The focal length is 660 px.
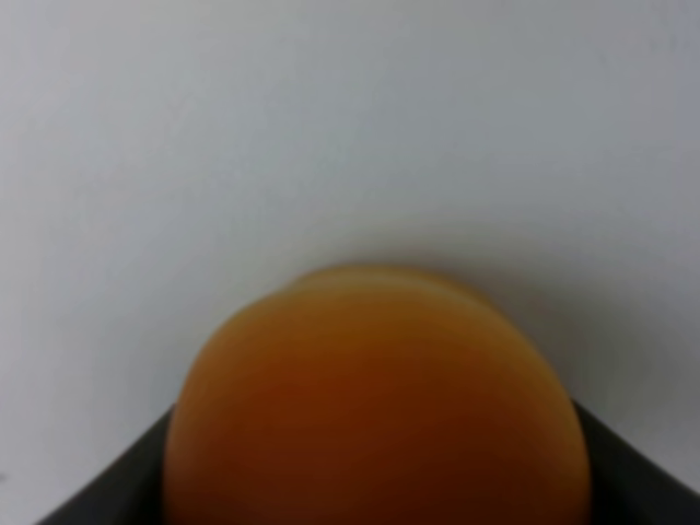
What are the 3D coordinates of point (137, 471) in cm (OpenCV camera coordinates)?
(-3.0, 2.9, 9.3)

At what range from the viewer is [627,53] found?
109mm

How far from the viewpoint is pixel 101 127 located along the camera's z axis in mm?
116

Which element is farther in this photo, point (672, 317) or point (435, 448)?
point (672, 317)

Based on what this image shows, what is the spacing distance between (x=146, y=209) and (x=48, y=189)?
18 mm

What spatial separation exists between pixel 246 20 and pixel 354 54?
0.061 ft

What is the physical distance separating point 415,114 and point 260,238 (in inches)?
1.37

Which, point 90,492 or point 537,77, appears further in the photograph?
point 537,77

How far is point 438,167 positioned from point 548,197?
0.020 m

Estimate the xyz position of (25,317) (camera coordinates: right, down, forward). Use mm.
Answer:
(-61, 9, 125)

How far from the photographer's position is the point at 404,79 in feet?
0.364

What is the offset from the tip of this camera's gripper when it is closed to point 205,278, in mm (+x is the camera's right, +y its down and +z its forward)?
(-31, -29, 1)

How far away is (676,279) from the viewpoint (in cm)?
11.7

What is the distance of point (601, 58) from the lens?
0.109 meters

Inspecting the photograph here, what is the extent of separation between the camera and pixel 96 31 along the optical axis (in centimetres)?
11.2

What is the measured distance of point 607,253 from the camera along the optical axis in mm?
116

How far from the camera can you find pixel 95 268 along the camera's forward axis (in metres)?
0.122

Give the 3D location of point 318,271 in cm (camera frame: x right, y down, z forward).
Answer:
(-0.5, 0.1, 11.5)

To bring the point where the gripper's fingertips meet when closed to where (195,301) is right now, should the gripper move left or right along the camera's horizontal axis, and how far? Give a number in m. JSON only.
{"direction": "left", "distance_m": 0.033}

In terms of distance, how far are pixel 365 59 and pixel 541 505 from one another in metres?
0.073

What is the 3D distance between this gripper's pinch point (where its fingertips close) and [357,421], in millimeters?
43

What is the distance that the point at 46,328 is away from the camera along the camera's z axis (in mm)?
125

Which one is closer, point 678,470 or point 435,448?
point 435,448

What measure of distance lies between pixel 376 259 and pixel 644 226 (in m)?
0.047
